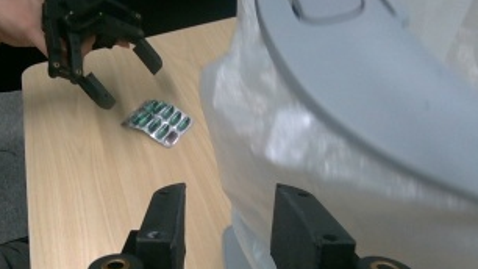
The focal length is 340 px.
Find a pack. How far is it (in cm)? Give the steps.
Position in the image: (156, 121)
Edge pixels: (136, 109), (183, 132)
Size in pixels = √((183 − 136)² + (132 − 109)²) = 52 px
Physical size ≈ 7.1 cm
Depth = focal length × physical size / size in pixels = 340 × 7.1 / 52 = 46.4 cm
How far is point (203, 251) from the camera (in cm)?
33.3
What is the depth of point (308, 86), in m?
0.095
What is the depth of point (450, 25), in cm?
19.9
